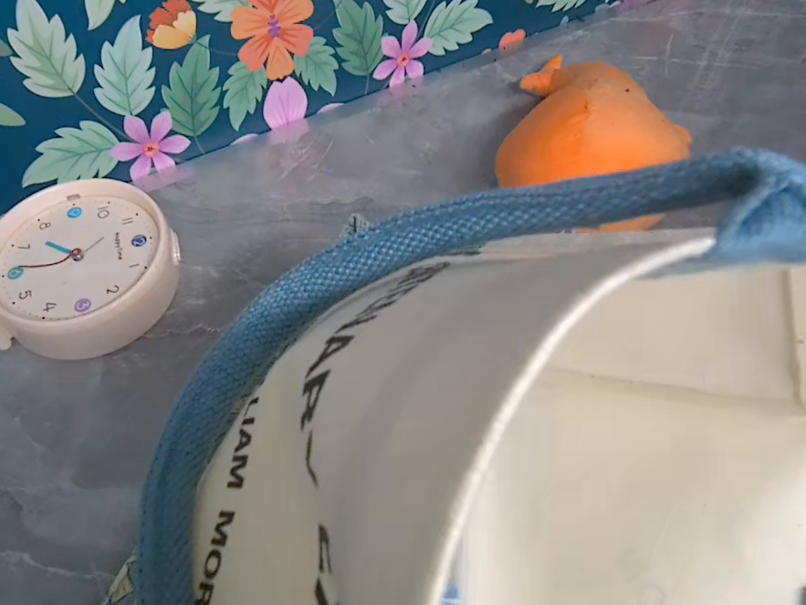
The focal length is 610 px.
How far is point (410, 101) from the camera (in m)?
0.566
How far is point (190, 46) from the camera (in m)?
0.467
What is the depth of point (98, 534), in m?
0.348
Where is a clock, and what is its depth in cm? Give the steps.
Position in the image: (76, 260)
Endpoints: (72, 358), (82, 180)
Apparent span = sqrt((82 - 72)^2 + (358 - 180)^2) = 178 px
Real span: about 12.7 cm
Distance = focal length * real span / apparent span = 610 * 12.7 / 178 = 43.5 cm
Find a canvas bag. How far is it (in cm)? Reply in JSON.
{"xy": [472, 461], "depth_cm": 7.5}
